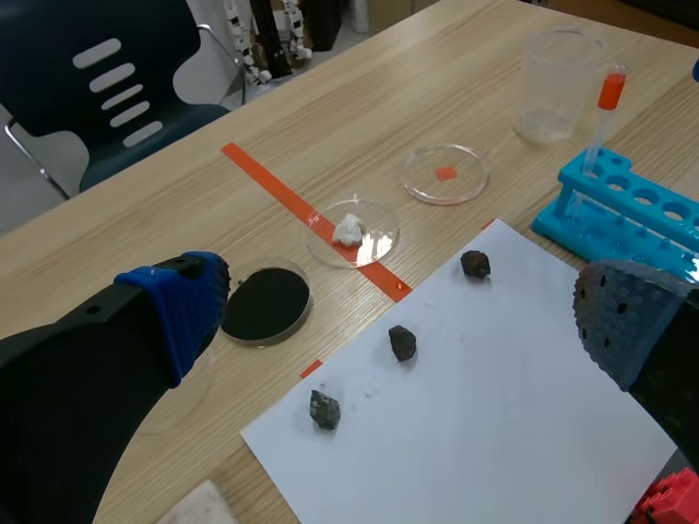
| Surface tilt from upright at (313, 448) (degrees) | 89° |
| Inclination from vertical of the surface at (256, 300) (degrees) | 87° |
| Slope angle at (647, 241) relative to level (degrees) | 15° |
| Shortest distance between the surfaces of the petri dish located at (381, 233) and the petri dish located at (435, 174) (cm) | 3.2 cm |
